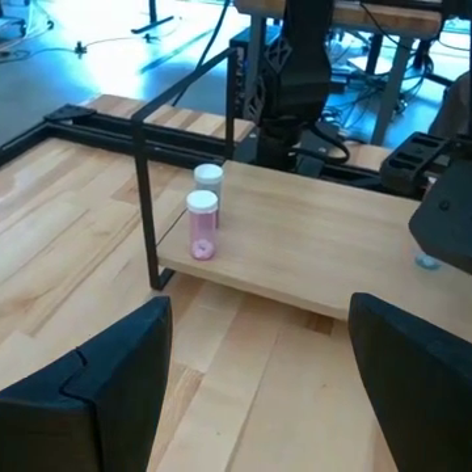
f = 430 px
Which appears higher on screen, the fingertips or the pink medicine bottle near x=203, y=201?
The pink medicine bottle near x=203, y=201.

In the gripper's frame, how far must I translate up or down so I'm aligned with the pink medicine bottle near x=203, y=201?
Down 0.04 metres.

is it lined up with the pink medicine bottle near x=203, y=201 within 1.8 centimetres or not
No.

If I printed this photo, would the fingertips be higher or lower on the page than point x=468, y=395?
Higher.

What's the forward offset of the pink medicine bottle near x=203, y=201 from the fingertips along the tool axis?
0.25 metres.

